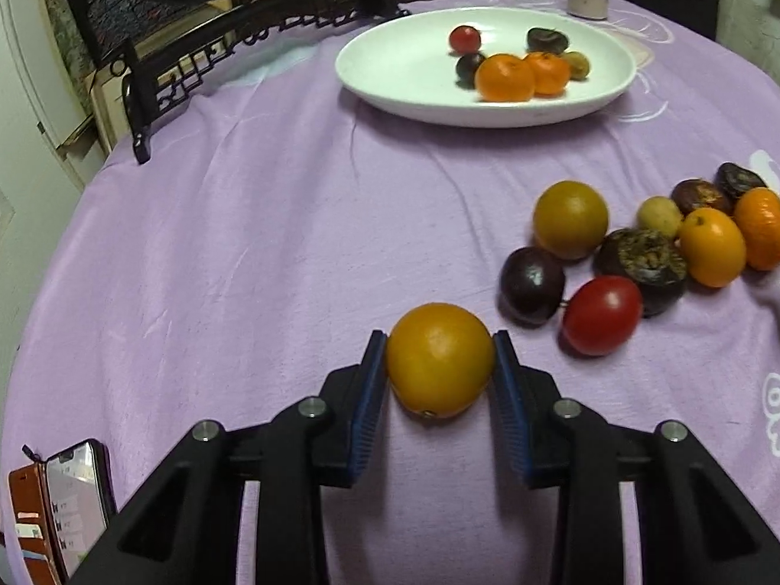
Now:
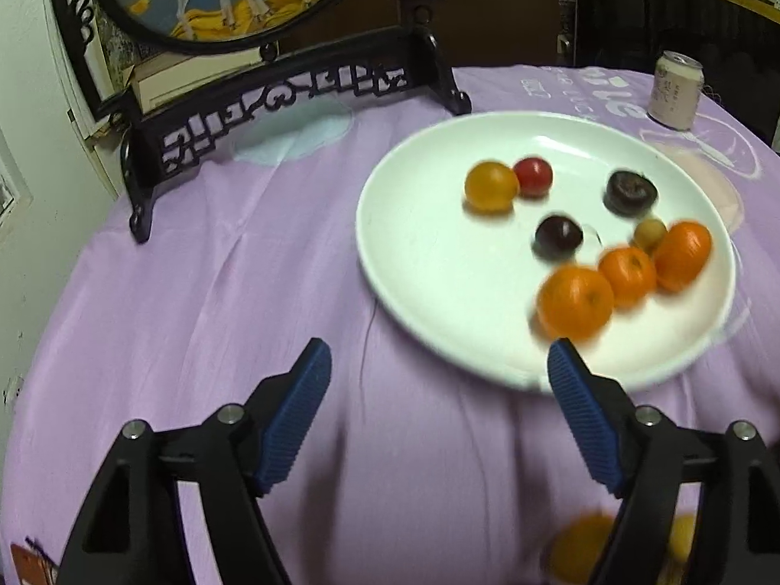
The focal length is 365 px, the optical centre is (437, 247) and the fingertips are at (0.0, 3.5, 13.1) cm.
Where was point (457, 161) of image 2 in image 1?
[405, 42]
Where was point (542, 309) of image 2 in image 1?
[481, 84]
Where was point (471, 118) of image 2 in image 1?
[413, 15]
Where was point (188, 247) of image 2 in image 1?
[192, 143]
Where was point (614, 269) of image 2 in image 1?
[533, 62]
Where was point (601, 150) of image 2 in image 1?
[520, 24]
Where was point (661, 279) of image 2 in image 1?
[575, 75]
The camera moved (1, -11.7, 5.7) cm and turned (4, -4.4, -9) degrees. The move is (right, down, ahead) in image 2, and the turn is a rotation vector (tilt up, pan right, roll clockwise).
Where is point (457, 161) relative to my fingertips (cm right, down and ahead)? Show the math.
Same point in image 1: (405, 42)
Lens distortion: too large to triangulate
Depth ≈ 29.0 cm
Right of the camera ≈ 1.6 cm
Down from the camera ≈ -7.0 cm
Offset = (right, down, depth) − fingertips = (1.6, -7.0, 29.0) − (0.0, 3.5, 13.1) = (1.6, -10.5, 15.9) cm
Is that point where the fingertips would close? no
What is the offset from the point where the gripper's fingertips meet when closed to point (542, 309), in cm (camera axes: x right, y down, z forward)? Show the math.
Same point in image 1: (481, 84)
Lens distortion: too large to triangulate
Depth ≈ 16.9 cm
Right of the camera ≈ 5.1 cm
Down from the camera ≈ 3.0 cm
Offset = (right, down, depth) − fingertips = (5.1, 3.0, 16.9) − (0.0, 3.5, 13.1) = (5.1, -0.5, 3.8) cm
Is that point where the fingertips would close? no
